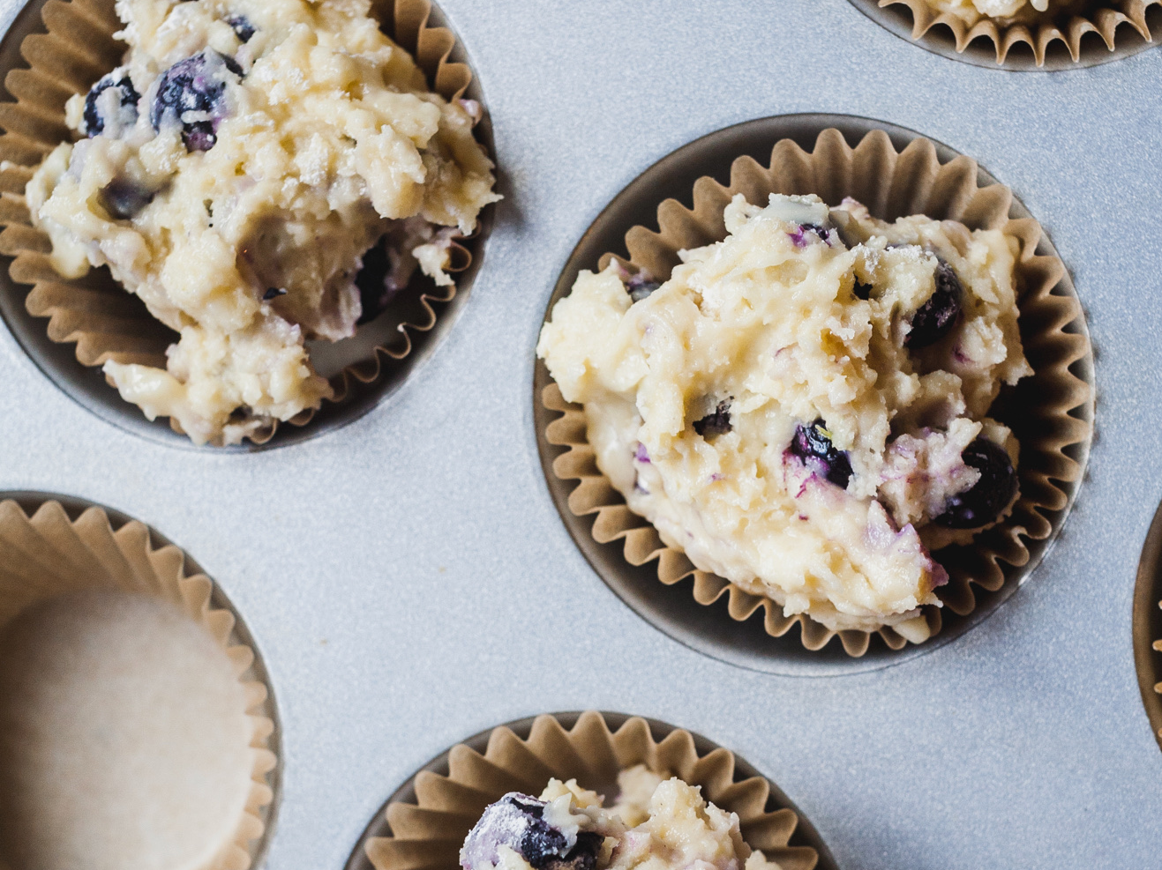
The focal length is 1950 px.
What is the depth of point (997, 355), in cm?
24.7
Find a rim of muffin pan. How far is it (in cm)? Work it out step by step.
Position in the image: (679, 595)
Endpoints: (740, 124), (834, 672)
Span in pixels = sqrt((834 - 740)**2 + (672 - 124)**2) = 556 px
Actual span ~ 7.5 cm
Distance from the camera = focal length * actual span / span in pixels = 1950 * 7.5 / 556 = 26.3 cm
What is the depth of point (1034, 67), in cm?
25.4
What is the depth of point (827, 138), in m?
0.255
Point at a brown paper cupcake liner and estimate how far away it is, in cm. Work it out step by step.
Position in the image: (1038, 341)
Endpoints: (595, 540), (1055, 252)
Span in pixels = sqrt((1055 - 595)**2 + (540 - 252)**2) = 543 px
Actual span ~ 7.2 cm
Distance from the camera = focal length * actual span / span in pixels = 1950 * 7.2 / 543 = 25.9 cm
